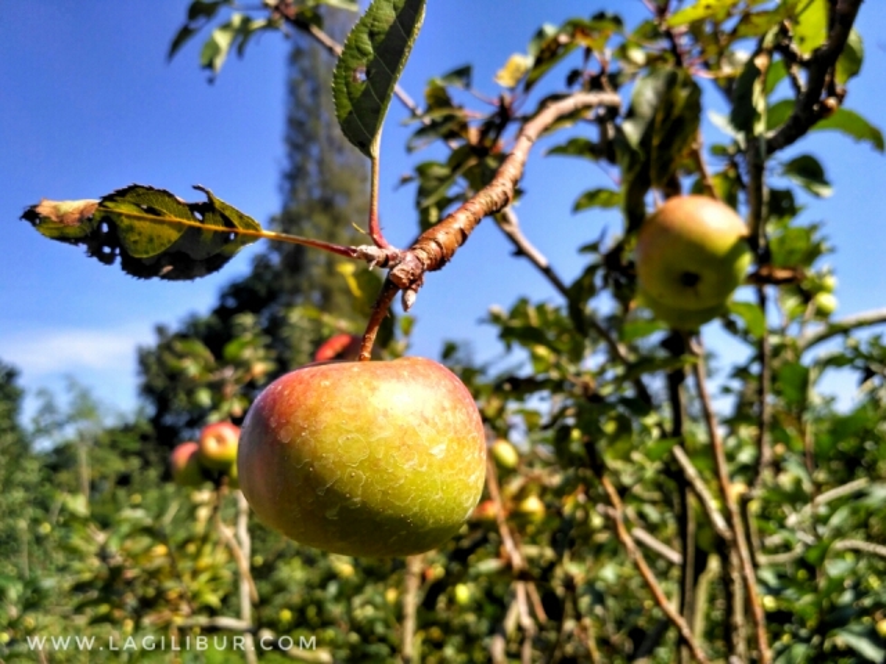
Q1. Any idea how wide the leaf with holes near <150, 231> is?
A1. It's about 2.6 cm across.

Q2. Measure the straight-line distance from the leaf with holes near <150, 231> to the green apple near <364, 457>.
A2. That's roughly 9.4 cm.

Q3. Ignore everything else; how wide is the tree branch near <489, 195>?
A3. Close to 0.8 cm.

Q4. So how long's the leaf with holes near <150, 231>?
A4. close to 6.9 cm

Q5. Give me the width of the green apple near <364, 457>, please.
A5. Approximately 6.9 cm.

Q6. Estimate the distance between the camera and the leaf with holes near <150, 231>.
A6. Around 26.4 cm.

Q7. Estimate how far from the lens the green apple near <364, 457> is.
A7. Maybe 24.3 cm.

Q8. For this image, determine the depth of the tree branch near <489, 195>.
A8. The camera is 25.5 cm from the tree branch near <489, 195>.

